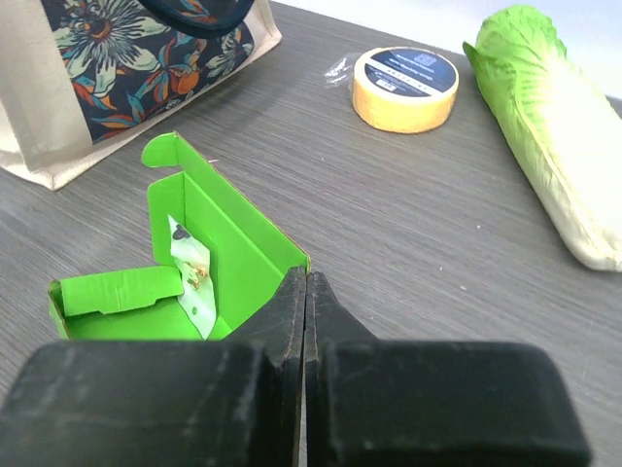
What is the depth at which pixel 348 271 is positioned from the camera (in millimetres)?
292

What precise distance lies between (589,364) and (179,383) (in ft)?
0.991

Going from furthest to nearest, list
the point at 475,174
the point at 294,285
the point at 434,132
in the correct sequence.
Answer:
the point at 434,132 → the point at 475,174 → the point at 294,285

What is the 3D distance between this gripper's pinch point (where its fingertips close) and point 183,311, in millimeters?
147

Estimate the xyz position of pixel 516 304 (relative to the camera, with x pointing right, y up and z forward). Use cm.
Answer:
(14.9, -5.2, 27.6)

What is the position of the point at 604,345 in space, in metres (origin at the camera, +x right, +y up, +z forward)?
(0.200, -0.077, 0.258)

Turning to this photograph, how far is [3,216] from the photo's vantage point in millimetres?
323

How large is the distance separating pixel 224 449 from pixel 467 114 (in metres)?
0.444

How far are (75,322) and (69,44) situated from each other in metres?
0.208

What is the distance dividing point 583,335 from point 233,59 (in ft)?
1.303

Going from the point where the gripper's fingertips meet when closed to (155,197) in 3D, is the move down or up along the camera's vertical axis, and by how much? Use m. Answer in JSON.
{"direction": "up", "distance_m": 0.039}

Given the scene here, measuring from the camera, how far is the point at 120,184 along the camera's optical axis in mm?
347

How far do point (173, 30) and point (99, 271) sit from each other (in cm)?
20.8

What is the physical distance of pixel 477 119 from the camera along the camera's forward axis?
16.00 inches

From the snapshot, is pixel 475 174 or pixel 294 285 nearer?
pixel 294 285

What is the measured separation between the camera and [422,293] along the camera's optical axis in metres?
0.282

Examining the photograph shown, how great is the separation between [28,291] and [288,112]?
0.286 meters

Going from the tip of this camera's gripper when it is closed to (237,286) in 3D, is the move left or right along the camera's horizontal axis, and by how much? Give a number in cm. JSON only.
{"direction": "left", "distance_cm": 3.8}

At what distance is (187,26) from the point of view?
0.283 metres

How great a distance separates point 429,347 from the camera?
1.36 inches

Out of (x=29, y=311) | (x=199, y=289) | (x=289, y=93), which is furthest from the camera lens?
(x=289, y=93)

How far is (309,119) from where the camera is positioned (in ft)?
1.329

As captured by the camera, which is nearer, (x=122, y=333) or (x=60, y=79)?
(x=122, y=333)

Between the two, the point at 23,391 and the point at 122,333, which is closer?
the point at 23,391

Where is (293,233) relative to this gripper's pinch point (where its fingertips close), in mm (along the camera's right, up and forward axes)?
(-12, 17, 165)

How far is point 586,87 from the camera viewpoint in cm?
31.5

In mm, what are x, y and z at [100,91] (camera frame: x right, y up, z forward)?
(-178, 119, 317)
